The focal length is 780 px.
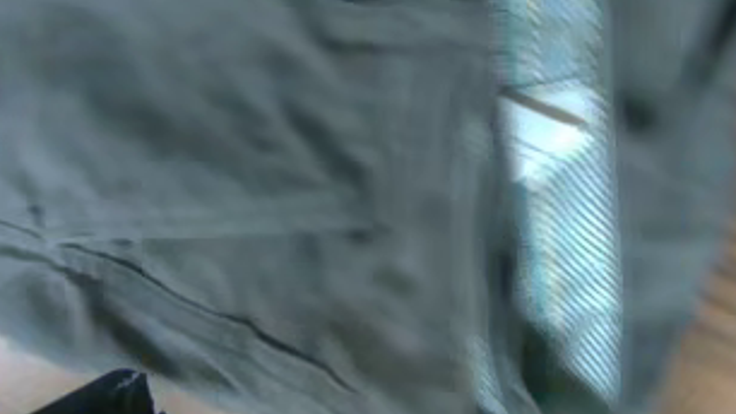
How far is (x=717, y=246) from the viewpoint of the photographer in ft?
0.65

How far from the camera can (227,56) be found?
0.713 ft

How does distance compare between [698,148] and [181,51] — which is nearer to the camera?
[698,148]

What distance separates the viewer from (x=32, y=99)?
259 mm

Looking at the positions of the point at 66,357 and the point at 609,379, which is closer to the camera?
the point at 609,379

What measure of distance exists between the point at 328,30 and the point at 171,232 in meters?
0.08

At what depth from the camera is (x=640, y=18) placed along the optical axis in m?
0.16

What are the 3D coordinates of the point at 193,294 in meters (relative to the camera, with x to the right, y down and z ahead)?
(-0.051, 0.026, 0.254)

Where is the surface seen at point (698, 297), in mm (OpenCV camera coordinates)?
(91, 26, 207)

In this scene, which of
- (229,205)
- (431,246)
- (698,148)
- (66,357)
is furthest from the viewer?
(66,357)

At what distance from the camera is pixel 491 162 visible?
184 millimetres

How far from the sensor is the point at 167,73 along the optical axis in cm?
22.9

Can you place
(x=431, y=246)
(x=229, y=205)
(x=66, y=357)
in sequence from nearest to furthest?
(x=431, y=246), (x=229, y=205), (x=66, y=357)

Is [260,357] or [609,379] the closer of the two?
[609,379]

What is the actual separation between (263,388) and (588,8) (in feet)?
0.48

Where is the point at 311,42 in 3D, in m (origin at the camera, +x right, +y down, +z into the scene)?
(-0.014, -0.042, 0.203)

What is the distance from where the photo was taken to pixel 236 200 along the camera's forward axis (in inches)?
8.75

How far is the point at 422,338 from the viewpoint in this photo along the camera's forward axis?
0.656 ft

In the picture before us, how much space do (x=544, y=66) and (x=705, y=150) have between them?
0.04 meters

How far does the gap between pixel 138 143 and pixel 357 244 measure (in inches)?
2.91

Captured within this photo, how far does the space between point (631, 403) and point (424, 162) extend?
9.2cm

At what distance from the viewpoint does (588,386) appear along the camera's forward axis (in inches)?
8.23
